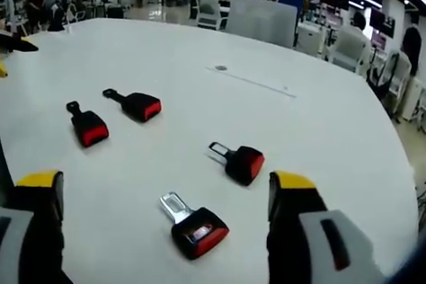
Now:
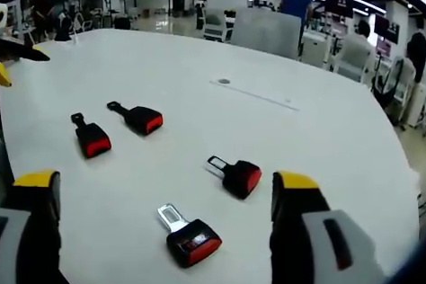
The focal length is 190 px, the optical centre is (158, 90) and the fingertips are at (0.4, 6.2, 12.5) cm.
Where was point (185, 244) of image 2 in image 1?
[192, 235]
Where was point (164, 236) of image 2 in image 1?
[169, 227]
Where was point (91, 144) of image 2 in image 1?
[88, 132]
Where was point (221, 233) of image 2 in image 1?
[227, 221]
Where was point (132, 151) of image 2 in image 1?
[130, 138]
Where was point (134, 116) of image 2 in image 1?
[131, 103]
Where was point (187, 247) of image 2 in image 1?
[194, 238]
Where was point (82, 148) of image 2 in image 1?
[78, 137]
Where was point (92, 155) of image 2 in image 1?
[89, 143]
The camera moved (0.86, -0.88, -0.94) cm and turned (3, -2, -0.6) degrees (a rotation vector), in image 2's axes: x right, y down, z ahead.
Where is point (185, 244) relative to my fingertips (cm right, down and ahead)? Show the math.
Same point in image 1: (192, 235)
Lens distortion: large, but it has little effect on this depth
Corrected for the turn = (192, 235) rotated by (-3, 2, 0.6) degrees = (199, 253)
Shift in x = 199 − 185 = 14 px
Pixels from centre = 199 − 158 = 41 px
Depth = (focal length × move right − pixels from centre × move ahead) / shift = (190 × 0.86 − 41 × (-0.94)) / 14 = (163.4 − (-38.54)) / 14 = 201.94 / 14 = 14.4 cm
Right of the camera ≈ 2.7 cm
Down from the camera ≈ 15.6 cm
Offset = (right, down, depth) − fingertips = (2.7, 15.6, 14.4) − (0.4, 6.2, 12.5) = (2.3, 9.4, 1.9) cm
Would closing now pinch that exact spot? no
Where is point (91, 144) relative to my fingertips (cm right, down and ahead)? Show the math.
Same point in image 1: (88, 132)
Lens distortion: small
Corrected for the turn = (88, 132) rotated by (-3, 2, 0.6) degrees = (94, 141)
Shift in x = 94 − 91 = 3 px, too small to triangulate
Estimated depth ≈ 29.3 cm
Right of the camera ≈ -11.1 cm
Down from the camera ≈ 8.9 cm
Offset = (right, down, depth) − fingertips = (-11.1, 8.9, 29.3) − (0.4, 6.2, 12.5) = (-11.5, 2.7, 16.8) cm
Would closing now pinch that exact spot? no
